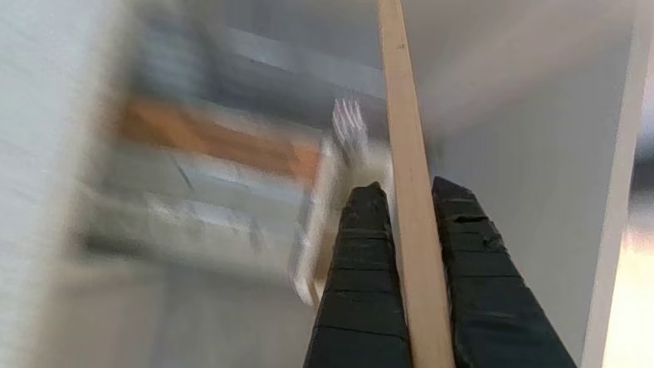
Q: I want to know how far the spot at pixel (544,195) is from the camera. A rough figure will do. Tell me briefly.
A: It's 49 cm away.
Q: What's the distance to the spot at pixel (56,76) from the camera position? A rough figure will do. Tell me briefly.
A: 27 cm, roughly.
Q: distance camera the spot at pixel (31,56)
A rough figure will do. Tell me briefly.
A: 27 cm from the camera.
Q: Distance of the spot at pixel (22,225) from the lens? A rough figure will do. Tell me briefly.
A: About 26 cm from the camera.
